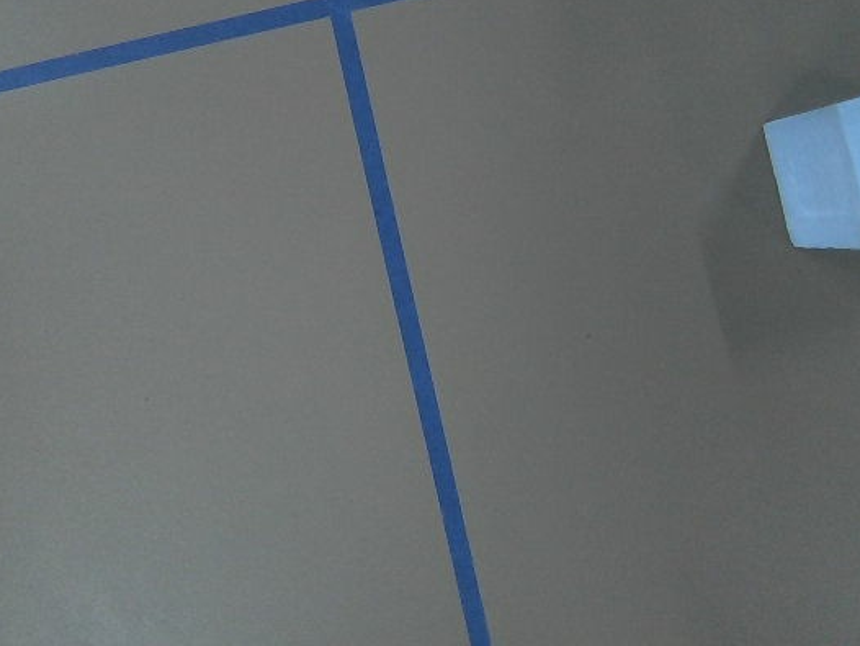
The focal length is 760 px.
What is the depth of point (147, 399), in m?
0.37
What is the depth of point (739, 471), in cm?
37.4
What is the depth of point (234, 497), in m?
0.38
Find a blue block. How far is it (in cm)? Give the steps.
Pixel: (823, 148)
Opposite edges: (819, 108), (819, 247)
Apparent span = 247 - 108 = 139 px
Physical span ≈ 6.4 cm
Depth = focal length * physical span / apparent span = 760 * 6.4 / 139 = 35.0 cm
